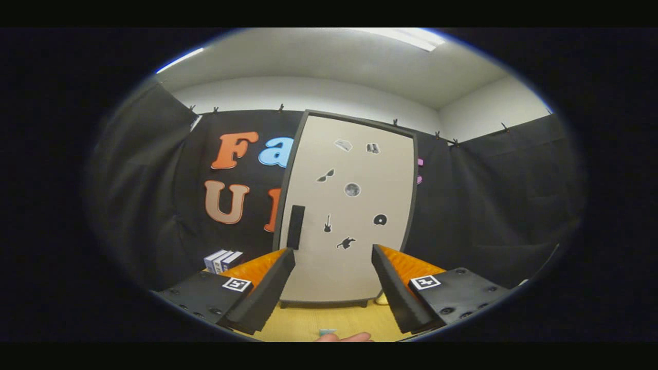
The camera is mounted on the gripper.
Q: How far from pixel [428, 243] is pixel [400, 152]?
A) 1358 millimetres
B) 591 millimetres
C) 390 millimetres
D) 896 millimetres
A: D
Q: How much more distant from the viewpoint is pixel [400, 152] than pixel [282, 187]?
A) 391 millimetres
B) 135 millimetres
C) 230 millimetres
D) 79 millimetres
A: D
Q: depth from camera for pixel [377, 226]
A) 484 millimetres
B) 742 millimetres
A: A
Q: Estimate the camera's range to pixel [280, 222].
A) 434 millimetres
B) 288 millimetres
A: A
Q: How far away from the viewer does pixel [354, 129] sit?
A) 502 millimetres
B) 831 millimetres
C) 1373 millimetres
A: A
